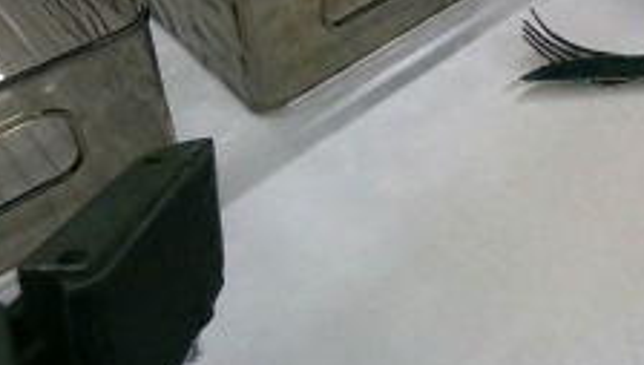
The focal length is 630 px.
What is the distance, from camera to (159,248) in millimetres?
79

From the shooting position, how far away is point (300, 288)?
0.224 metres

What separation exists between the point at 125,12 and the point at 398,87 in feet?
0.396

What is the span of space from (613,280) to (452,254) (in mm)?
60

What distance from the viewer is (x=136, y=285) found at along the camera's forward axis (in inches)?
2.92

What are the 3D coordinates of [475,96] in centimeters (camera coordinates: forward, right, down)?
(27.4, 7.0, -3.9)

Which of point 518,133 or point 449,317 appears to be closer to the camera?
point 449,317

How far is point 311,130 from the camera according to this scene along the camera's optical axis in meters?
0.265

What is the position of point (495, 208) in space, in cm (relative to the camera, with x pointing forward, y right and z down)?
(24.0, 6.8, 1.0)

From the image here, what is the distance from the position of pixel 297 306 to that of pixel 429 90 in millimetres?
116

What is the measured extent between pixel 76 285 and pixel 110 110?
0.493 ft

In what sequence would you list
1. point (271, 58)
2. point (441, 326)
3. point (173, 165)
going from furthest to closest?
point (271, 58)
point (441, 326)
point (173, 165)

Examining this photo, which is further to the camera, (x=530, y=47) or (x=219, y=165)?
(x=530, y=47)

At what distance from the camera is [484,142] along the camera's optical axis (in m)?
0.259

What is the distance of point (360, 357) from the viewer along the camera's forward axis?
0.208 metres

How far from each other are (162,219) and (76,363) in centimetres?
1.9

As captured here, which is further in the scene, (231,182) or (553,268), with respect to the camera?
(231,182)

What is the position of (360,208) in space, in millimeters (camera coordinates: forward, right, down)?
(242, 16, 10)

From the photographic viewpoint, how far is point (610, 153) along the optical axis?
0.832ft

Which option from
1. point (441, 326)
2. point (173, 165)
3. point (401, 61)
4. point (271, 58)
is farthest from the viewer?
point (401, 61)

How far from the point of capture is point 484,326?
8.37 inches

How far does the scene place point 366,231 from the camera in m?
0.236

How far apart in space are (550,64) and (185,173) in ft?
0.782
